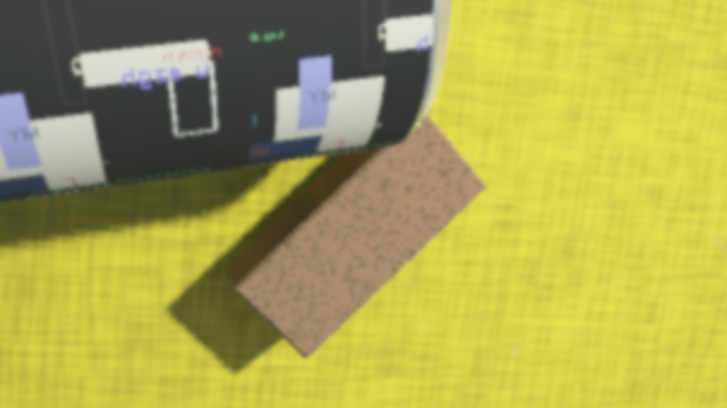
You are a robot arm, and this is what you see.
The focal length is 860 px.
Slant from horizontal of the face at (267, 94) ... 34 degrees
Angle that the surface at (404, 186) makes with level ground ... 0 degrees
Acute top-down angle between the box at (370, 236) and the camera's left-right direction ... 41 degrees
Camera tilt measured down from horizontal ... 70 degrees
